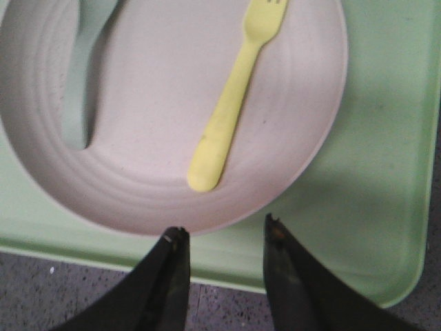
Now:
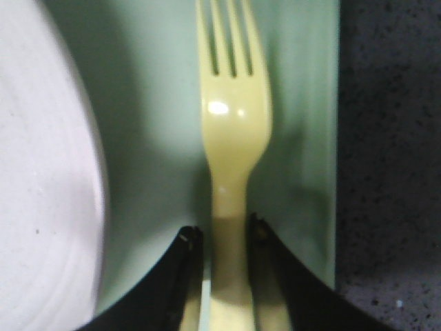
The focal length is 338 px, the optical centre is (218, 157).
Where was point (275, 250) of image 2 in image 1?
on the gripper
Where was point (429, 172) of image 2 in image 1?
out of view
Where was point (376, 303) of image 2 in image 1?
out of view
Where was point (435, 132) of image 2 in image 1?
out of view
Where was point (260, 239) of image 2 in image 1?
on the gripper
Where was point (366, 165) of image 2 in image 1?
out of view
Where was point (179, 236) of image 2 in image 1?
on the gripper
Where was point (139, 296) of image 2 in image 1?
on the gripper
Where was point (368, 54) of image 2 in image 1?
out of view
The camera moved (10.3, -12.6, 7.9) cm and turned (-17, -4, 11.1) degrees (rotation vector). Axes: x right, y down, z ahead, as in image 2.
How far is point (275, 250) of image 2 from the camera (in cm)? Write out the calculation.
Same point in image 1: it moves with the camera, so can't triangulate
Estimated depth ~ 9.2 cm
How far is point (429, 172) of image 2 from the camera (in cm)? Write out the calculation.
Same point in image 1: out of view, so can't triangulate
Estimated depth ~ 12.0 cm
